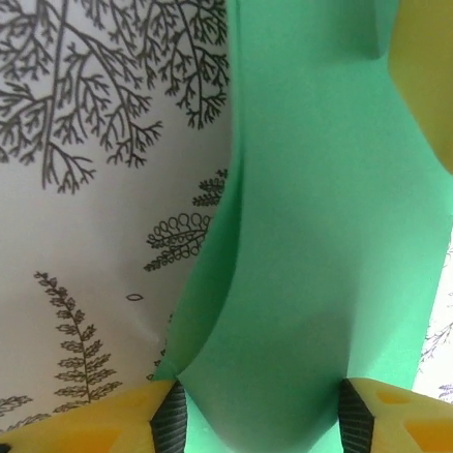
What forward distance along the approach axis separates the fingertips from the sheet @ [324, 207]? -> Approx. 19 mm.
Estimate the left/right move needed to align the gripper with the sheet @ [324, 207]. -> 14 mm right.
The sheet @ [324, 207]: does the gripper go up or down in its camera picture to point straight at it? -> Up.
